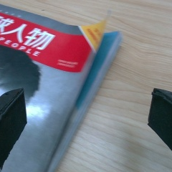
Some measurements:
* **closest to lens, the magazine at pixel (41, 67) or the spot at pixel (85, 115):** The spot at pixel (85, 115)
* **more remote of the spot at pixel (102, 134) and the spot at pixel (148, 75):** The spot at pixel (148, 75)
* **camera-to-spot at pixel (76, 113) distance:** 133mm
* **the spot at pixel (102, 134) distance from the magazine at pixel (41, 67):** 86mm
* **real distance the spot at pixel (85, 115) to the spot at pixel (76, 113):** 8mm
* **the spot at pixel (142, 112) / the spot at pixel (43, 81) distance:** 92mm
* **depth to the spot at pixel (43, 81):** 144mm
